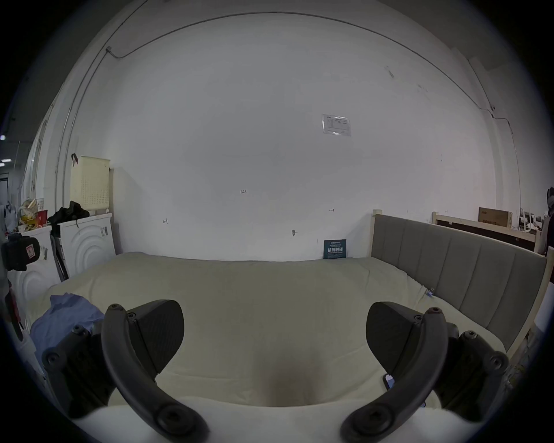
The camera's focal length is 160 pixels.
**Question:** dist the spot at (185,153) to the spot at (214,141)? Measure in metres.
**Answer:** 0.240 metres

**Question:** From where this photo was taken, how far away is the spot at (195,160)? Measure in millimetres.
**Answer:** 1033 millimetres

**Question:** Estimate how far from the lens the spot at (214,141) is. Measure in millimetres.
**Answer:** 1019 millimetres

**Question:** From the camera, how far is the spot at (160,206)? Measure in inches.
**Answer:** 42.2 inches

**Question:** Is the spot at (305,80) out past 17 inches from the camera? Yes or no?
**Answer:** yes

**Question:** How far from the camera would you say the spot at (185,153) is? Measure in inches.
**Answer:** 40.2 inches

